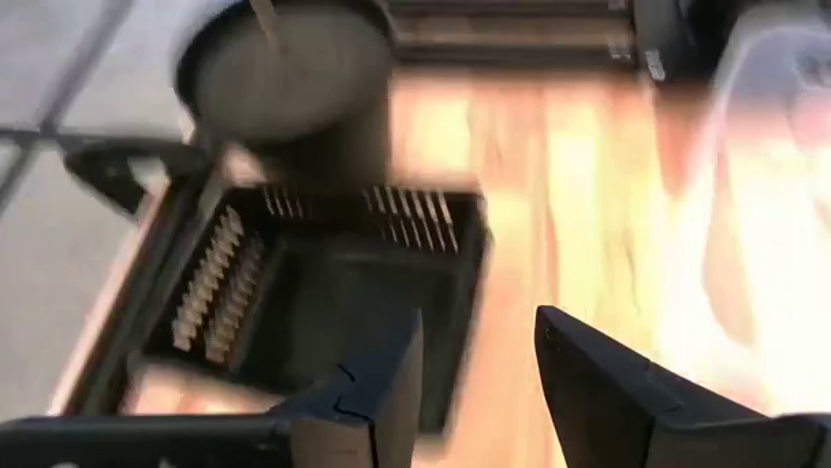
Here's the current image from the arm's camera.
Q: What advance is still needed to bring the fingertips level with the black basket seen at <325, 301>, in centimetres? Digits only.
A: 13.8
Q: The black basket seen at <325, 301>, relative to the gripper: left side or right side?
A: left
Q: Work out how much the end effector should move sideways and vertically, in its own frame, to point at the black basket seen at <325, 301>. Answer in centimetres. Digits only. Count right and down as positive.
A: (-7.7, 6.2)
